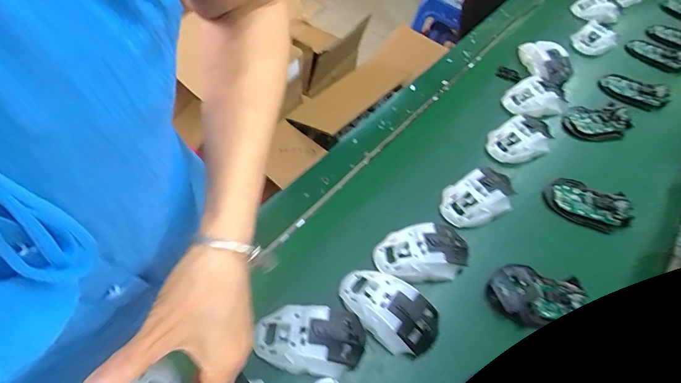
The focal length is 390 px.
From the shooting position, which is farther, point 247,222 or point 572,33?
point 572,33

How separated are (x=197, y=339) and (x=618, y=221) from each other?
0.56m

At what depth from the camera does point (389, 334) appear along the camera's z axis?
1.358ft

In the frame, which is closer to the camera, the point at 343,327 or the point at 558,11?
the point at 343,327

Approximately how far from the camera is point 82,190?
16.6 cm

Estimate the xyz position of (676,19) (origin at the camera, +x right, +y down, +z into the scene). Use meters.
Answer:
(0.719, -0.368, 0.833)

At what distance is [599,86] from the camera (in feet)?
2.32

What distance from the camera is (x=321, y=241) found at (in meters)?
0.79

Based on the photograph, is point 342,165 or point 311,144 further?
point 311,144

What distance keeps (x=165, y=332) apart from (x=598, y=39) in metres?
0.85

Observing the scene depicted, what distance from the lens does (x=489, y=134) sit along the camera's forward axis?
0.60 m

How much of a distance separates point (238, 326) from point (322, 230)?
55.6cm

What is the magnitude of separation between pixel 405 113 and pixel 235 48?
14.73 inches

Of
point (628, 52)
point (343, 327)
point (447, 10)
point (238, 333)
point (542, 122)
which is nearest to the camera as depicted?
point (238, 333)

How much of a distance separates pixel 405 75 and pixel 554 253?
0.77 metres

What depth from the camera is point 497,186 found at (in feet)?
1.71

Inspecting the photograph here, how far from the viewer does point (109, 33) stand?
14.5cm

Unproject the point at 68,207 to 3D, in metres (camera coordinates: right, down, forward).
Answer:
(-0.114, 0.007, 0.164)

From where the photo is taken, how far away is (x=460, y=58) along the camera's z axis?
710 mm

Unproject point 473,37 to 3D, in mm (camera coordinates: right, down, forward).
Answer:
(253, -293, 742)

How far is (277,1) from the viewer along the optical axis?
289 mm

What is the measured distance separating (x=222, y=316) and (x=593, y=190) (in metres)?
0.54

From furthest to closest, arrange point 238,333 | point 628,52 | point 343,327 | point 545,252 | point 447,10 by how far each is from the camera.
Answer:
point 447,10 > point 628,52 > point 545,252 > point 343,327 > point 238,333
